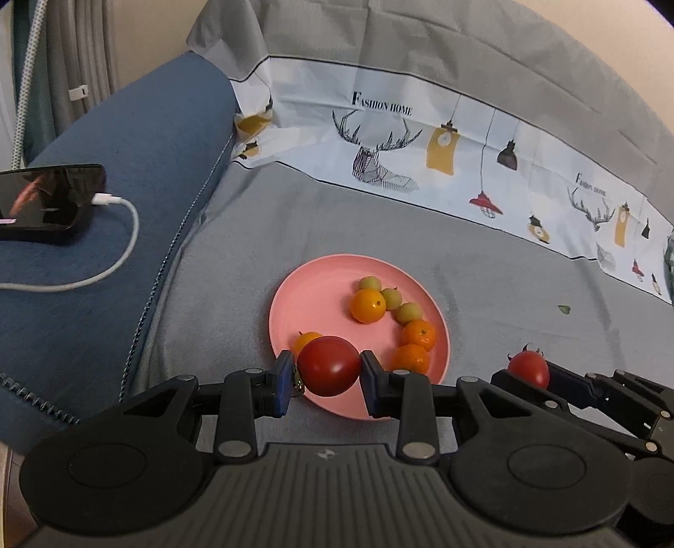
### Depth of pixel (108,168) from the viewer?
about 22.3 cm

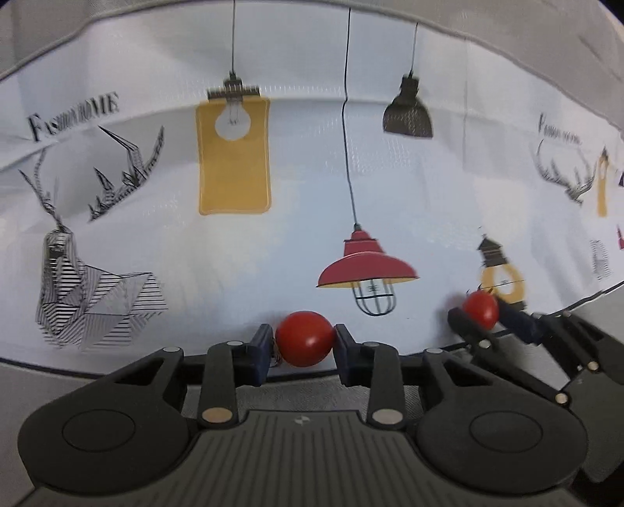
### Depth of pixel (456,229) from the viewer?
about 24.7 cm

